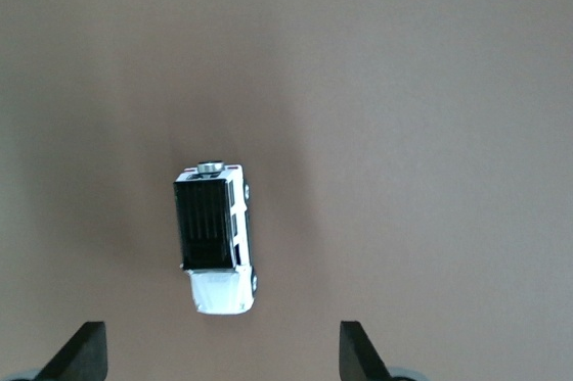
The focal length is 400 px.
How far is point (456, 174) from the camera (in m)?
0.308
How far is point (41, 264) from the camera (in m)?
0.389
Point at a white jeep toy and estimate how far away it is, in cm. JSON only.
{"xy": [212, 192], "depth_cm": 29.1}
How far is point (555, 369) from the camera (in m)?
0.316
